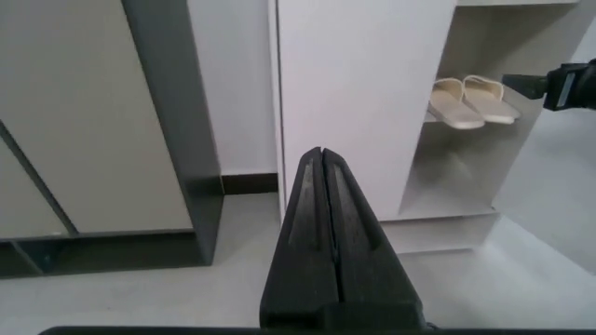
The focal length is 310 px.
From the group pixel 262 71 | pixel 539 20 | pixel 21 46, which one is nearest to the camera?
pixel 21 46

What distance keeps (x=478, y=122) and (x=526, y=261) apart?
16.29 inches

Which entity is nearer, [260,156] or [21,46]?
[21,46]

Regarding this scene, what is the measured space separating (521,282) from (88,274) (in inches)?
36.69

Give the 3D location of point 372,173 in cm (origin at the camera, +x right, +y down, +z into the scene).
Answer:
(13.5, 0.2, 53.8)

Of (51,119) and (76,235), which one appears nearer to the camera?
(51,119)

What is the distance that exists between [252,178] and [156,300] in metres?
0.361

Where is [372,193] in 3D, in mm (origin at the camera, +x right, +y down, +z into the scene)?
(145, 39, 569)

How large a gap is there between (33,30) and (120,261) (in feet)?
1.527

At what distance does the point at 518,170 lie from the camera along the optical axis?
0.549 m

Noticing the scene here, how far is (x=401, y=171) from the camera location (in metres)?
0.542

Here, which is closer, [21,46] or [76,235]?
[21,46]

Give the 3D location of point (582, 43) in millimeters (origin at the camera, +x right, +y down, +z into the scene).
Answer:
(409, -184, 424)

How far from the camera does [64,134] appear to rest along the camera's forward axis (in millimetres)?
438

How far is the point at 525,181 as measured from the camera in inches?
21.05

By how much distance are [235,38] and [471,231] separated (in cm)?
68.9

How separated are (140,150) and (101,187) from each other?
110 mm

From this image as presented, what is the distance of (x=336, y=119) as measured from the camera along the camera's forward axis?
465mm

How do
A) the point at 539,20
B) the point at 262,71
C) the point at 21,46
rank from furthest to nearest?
the point at 262,71 → the point at 539,20 → the point at 21,46

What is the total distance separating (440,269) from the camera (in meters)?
0.672

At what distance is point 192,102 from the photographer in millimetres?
572

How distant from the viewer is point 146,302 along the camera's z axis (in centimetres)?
60.5

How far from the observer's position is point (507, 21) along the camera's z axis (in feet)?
1.817
